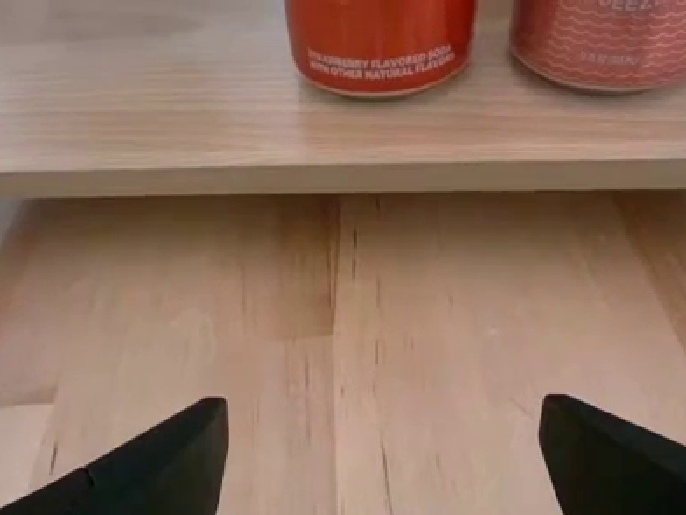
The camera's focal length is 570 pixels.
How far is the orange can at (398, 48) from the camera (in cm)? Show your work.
True size ~ 5.8 cm
Endpoints: (293, 48), (469, 48)
Size in the image = 469 - 293 = 176 px
Distance from the camera = focal length * true size / size in the image = 570 * 5.8 / 176 = 18.8 cm
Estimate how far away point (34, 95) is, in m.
0.223
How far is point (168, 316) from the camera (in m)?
0.200
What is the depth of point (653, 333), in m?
0.179
